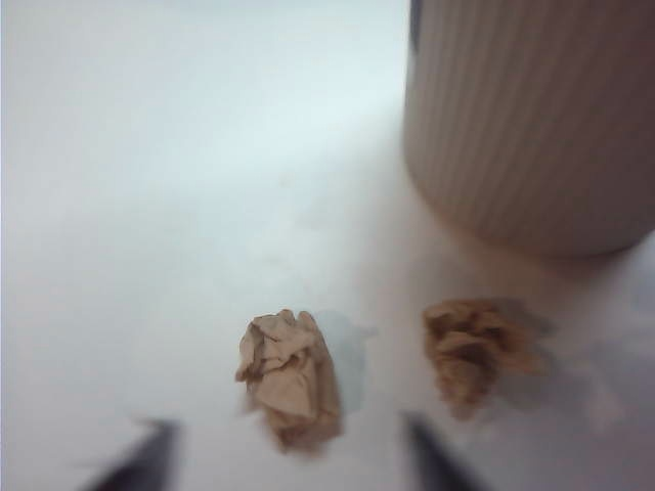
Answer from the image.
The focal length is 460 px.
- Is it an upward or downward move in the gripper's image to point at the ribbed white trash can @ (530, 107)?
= up
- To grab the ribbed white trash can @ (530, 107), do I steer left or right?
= right
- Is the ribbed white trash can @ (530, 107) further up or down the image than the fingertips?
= up
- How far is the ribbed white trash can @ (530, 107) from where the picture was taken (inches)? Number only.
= 7.8
